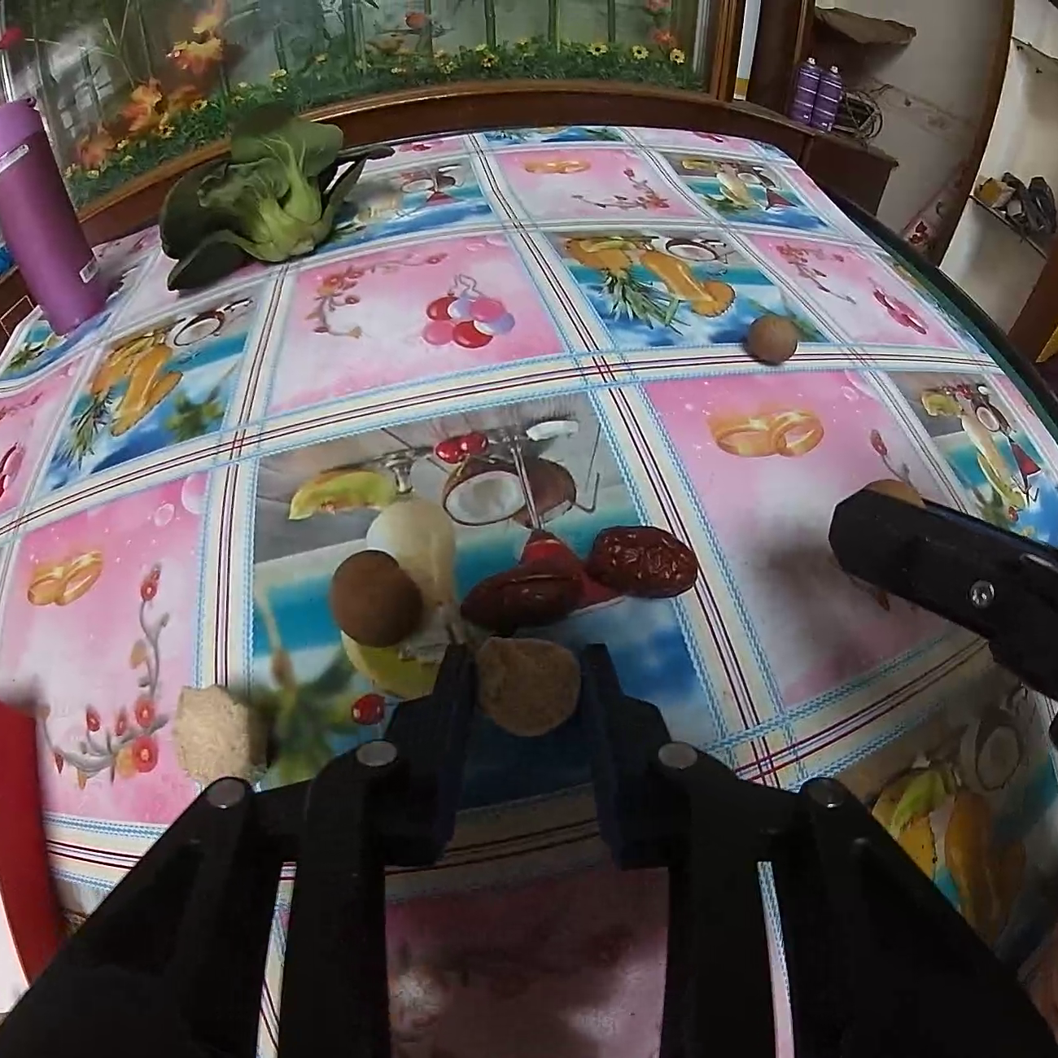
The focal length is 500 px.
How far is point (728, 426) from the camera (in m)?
0.174
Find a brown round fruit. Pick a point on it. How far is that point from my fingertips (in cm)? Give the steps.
Where the fingertips would meet: pixel (521, 667), depth ~ 13.1 cm
Brown round fruit: pixel (376, 604), depth ~ 11.9 cm
Ahead = object depth - fingertip depth = 11.9 - 13.1 = -1.2 cm
Right of the fingertips ~ -3.6 cm
Down from the fingertips ~ -1.8 cm
Straight-line distance = sqrt(ahead**2 + right**2 + down**2) = sqrt((-1.2)**2 + (-3.6)**2 + (-1.8)**2) = 4.2 cm
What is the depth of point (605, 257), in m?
0.243
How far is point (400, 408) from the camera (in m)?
0.177
